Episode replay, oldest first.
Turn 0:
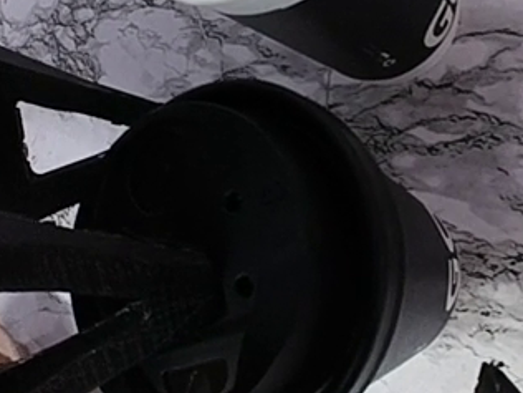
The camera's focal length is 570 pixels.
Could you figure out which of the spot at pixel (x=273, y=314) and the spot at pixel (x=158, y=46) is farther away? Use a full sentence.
Of the spot at pixel (x=273, y=314) and the spot at pixel (x=158, y=46), the more distant from the viewpoint is the spot at pixel (x=158, y=46).
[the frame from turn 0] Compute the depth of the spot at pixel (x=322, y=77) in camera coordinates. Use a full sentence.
Along the camera's viewing axis, the spot at pixel (x=322, y=77) is 251mm out.
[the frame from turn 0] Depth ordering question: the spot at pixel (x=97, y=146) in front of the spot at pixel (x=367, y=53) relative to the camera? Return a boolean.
False
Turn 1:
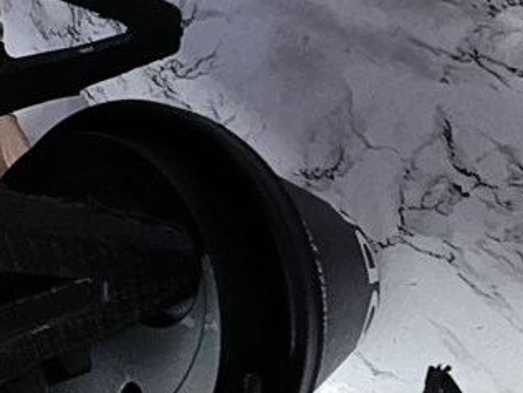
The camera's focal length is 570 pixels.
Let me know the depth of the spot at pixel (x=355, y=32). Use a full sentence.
The camera sees the spot at pixel (x=355, y=32) at a depth of 216mm.
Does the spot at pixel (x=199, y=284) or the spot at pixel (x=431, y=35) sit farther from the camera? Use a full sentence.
Of the spot at pixel (x=199, y=284) and the spot at pixel (x=431, y=35), the camera is farther from the spot at pixel (x=431, y=35).
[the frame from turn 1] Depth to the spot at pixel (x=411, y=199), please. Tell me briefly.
The spot at pixel (x=411, y=199) sits 200mm from the camera.
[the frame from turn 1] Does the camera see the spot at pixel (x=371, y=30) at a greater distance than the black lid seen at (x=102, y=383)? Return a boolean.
True
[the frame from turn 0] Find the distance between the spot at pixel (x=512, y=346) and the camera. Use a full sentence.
From the lens, the spot at pixel (x=512, y=346) is about 188mm away.
